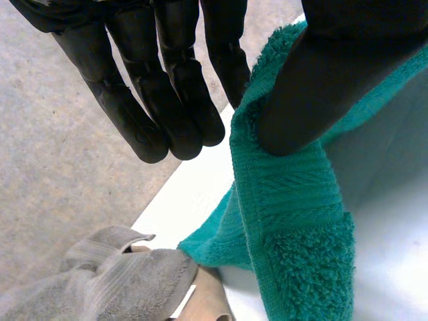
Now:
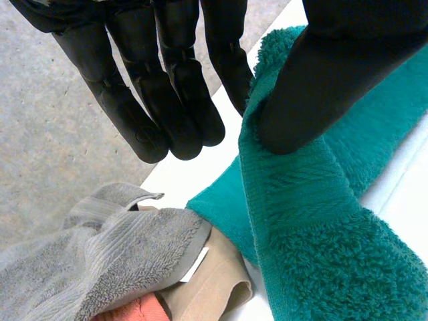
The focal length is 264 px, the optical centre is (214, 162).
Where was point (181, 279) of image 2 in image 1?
[171, 315]
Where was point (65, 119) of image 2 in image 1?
[63, 165]
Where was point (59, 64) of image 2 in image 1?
[59, 115]
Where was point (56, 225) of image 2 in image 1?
[50, 267]
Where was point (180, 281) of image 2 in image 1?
[170, 318]
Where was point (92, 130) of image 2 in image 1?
[87, 174]
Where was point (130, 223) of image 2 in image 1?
[125, 265]
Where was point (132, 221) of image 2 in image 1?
[127, 262]
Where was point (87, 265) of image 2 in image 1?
[86, 305]
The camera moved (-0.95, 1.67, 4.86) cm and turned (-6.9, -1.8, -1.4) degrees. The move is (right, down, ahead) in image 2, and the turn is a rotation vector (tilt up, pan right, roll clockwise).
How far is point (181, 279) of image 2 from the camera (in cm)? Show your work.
Match in image 1: (171, 315)
Lens distortion: small
With the camera's turn undone = (171, 315) rotated by (6.9, 1.8, 1.4) degrees = (179, 274)
Parallax in y = 274 − 279 = -5 px, too small to triangulate
Depth ≈ 26.5 cm
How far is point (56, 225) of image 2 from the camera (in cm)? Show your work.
Match in image 1: (50, 267)
Lens distortion: small
With the camera's turn undone = (50, 267) rotated by (6.9, 1.8, 1.4) degrees = (65, 227)
Parallax in x = 65 − 56 = 9 px, too small to triangulate
Depth ≈ 58.0 cm
